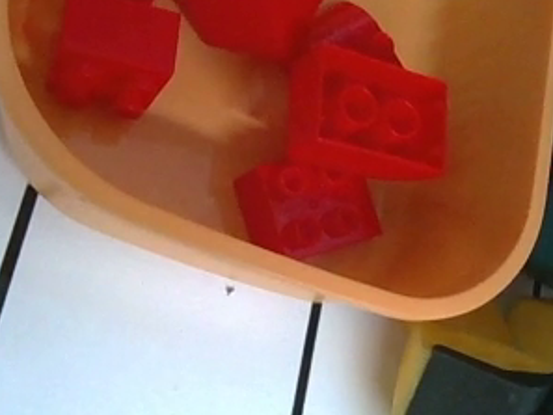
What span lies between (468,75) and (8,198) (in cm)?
16.5

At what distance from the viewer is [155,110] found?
23.8cm

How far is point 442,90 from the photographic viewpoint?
0.237 meters

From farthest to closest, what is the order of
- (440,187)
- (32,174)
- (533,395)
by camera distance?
(440,187), (32,174), (533,395)

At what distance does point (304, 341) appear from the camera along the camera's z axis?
247 mm

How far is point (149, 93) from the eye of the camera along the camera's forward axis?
8.57 inches

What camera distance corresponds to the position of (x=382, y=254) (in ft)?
0.837

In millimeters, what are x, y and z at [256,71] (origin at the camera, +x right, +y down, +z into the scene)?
(-7, -47, 258)

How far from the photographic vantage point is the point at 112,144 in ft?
0.748

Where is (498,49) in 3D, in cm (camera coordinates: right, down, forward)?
(7.9, -5.6, 26.0)

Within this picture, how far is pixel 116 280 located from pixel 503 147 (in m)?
0.130

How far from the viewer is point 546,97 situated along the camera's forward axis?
23.0 centimetres

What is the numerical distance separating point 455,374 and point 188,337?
0.268 feet

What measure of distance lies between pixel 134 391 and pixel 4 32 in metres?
0.111

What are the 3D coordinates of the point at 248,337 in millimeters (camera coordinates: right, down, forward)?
(-9, 42, 239)

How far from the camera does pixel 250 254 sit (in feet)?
0.568

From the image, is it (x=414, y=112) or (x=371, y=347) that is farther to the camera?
(x=371, y=347)

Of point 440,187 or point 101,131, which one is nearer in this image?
point 101,131

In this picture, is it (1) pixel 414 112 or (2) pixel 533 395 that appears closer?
(2) pixel 533 395

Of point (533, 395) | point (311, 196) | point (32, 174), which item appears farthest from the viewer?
point (311, 196)

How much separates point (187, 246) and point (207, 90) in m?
0.094

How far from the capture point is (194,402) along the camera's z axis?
0.226 m

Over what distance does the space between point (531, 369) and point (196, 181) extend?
117 mm
